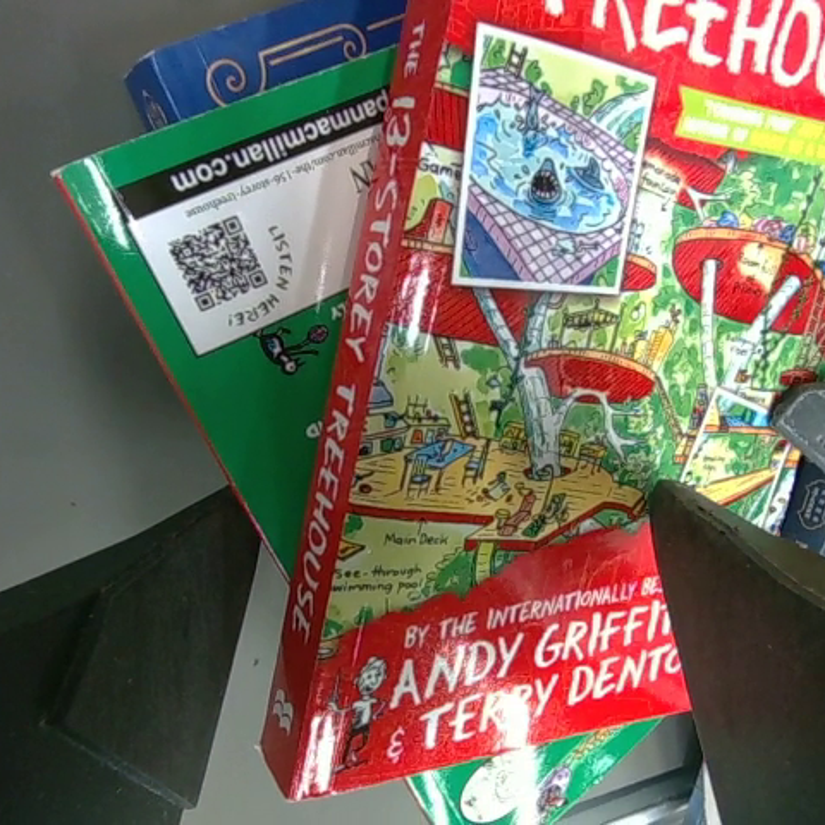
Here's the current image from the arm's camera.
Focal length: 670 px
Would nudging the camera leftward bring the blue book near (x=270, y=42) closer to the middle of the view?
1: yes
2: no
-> 1
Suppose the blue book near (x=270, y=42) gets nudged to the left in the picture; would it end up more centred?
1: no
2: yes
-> 1
